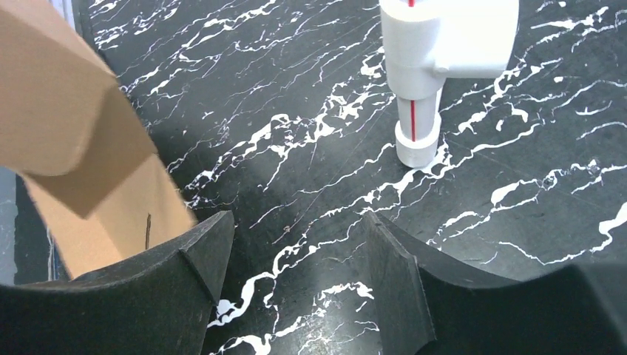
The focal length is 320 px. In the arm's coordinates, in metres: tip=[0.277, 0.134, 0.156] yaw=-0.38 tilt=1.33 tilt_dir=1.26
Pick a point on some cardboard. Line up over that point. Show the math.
Cardboard: pixel (77, 146)
Spot straight below the gripper: (346, 271)
Offset right in the picture ≈ -0.105 m
Offset up in the picture ≈ 0.037 m
Picture right, in the arm's axes = (cos(yaw), sin(yaw)) = (cos(-0.38), sin(-0.38)) = (0.929, -0.371)
Picture up, in the arm's axes = (-sin(yaw), cos(yaw)) = (0.371, 0.929)
Move = offset right × picture right + offset up × picture up = -0.105 × (0.929, -0.371) + 0.037 × (0.371, 0.929) = (-0.084, 0.073) m
Goal = tip + move = (0.277, 0.134) + (-0.084, 0.073) = (0.193, 0.207) m
Distance to move = √((-0.084)² + 0.073²) = 0.111 m
Lined up already (within 0.02 m)? 0.111 ≥ 0.02, so no
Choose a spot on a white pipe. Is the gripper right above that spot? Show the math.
White pipe: pixel (447, 36)
Spot straight below the gripper: (346, 271)
Offset right in the picture ≈ 0.077 m
Offset up in the picture ≈ 0.071 m
Picture right, in the arm's axes = (cos(yaw), sin(yaw)) = (cos(-0.38), sin(-0.38)) = (0.929, -0.371)
Picture up, in the arm's axes = (-sin(yaw), cos(yaw)) = (0.371, 0.929)
Move = offset right × picture right + offset up × picture up = 0.077 × (0.929, -0.371) + 0.071 × (0.371, 0.929) = (0.098, 0.037) m
Goal = tip + move = (0.277, 0.134) + (0.098, 0.037) = (0.375, 0.171) m
Distance to move = √(0.098² + 0.037²) = 0.105 m
Lined up (within 0.02 m)? 0.105 ≥ 0.02, so no
